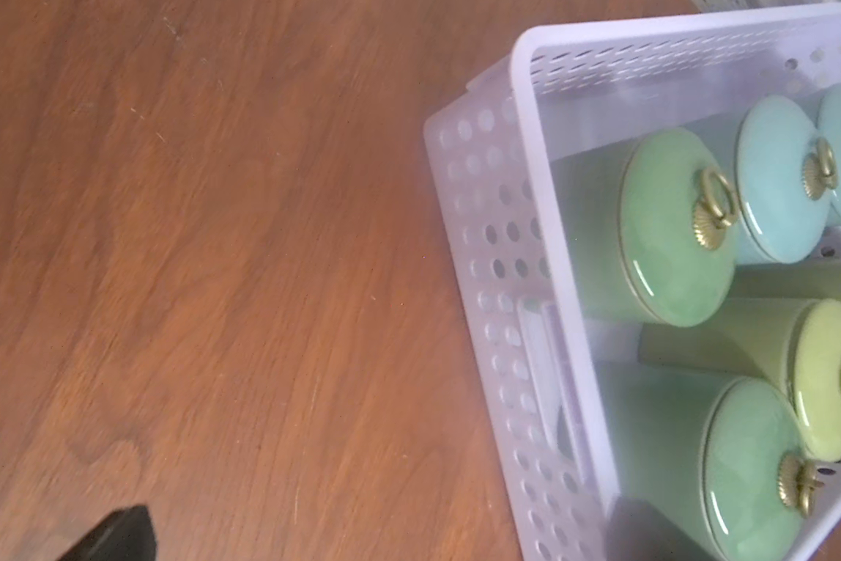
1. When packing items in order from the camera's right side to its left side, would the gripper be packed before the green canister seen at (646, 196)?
No
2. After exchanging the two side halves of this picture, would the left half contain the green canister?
Yes
